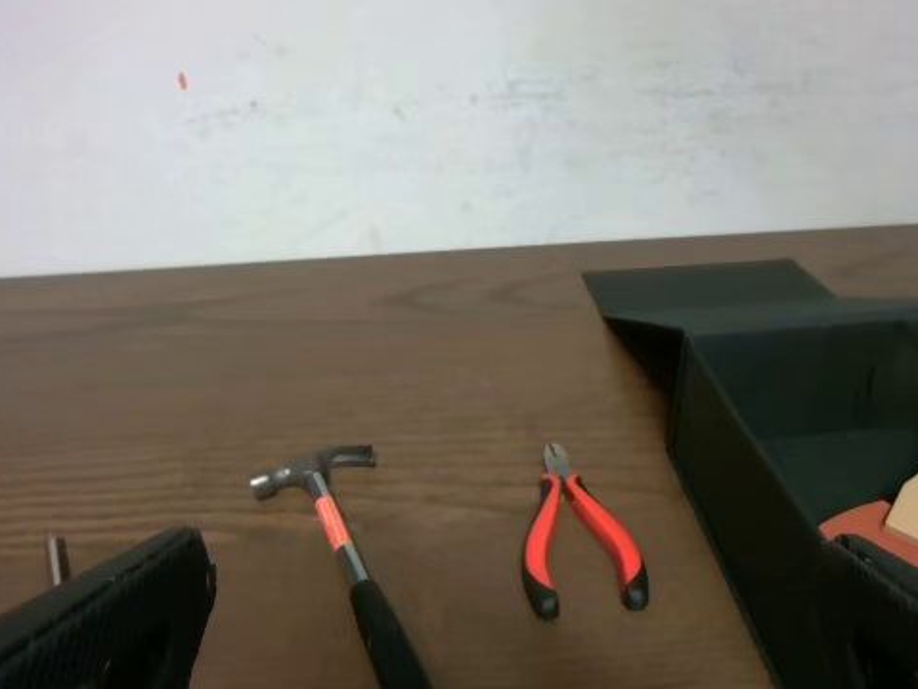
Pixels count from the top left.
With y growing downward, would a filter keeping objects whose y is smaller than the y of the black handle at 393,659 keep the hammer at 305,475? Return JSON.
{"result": "yes"}
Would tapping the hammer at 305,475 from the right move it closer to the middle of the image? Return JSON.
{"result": "no"}
